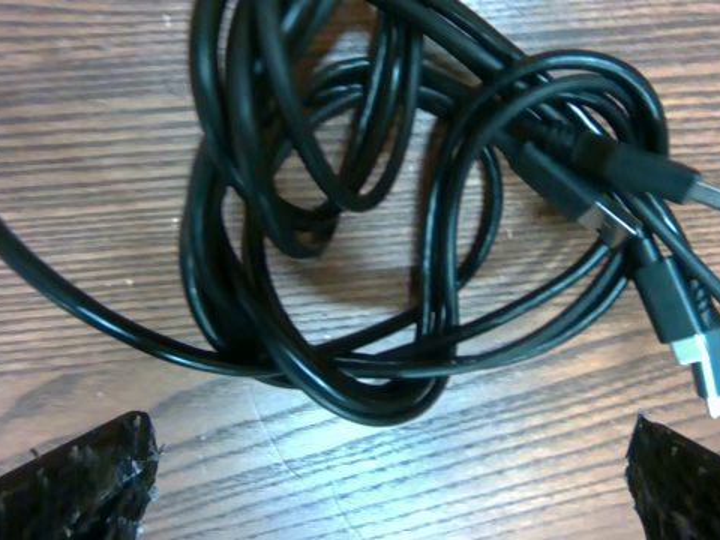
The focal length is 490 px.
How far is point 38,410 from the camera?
0.170m

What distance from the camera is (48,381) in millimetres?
167

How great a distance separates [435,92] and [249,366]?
8.9 centimetres

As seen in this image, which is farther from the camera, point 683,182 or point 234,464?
point 234,464

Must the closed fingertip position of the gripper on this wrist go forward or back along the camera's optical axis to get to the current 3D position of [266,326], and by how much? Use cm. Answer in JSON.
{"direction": "forward", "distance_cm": 2.0}

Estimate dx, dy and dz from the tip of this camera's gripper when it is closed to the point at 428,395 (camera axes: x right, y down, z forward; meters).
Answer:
(0.013, 0.002, 0.044)

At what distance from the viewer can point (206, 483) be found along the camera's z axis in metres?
0.180

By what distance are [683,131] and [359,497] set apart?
0.563ft

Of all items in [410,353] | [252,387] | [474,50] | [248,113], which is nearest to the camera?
[248,113]

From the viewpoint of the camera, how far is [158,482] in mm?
179

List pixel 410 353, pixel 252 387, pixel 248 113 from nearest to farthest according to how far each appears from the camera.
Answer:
pixel 248 113 < pixel 410 353 < pixel 252 387

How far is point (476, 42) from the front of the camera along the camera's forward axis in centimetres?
12.1

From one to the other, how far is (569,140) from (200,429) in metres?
0.150

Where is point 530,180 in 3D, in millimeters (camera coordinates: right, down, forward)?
(49, -25, 135)

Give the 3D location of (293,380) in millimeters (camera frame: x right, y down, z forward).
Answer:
(-16, 27, 120)

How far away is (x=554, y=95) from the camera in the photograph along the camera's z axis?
0.389 ft

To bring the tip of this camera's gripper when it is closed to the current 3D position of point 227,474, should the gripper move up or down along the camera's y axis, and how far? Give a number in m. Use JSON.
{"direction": "down", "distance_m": 0.040}

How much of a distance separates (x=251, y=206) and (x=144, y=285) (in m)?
0.087

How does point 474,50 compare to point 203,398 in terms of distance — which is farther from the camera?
point 203,398

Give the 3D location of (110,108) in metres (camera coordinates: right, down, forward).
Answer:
(-0.071, -0.046, 0.144)

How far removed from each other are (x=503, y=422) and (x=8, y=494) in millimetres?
151

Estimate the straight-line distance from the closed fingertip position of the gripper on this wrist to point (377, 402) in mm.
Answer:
31

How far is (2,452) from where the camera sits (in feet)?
0.571

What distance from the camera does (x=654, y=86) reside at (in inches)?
5.72

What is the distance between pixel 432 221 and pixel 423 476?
0.100 metres

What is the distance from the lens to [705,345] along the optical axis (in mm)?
125

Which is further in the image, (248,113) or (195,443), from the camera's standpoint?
(195,443)
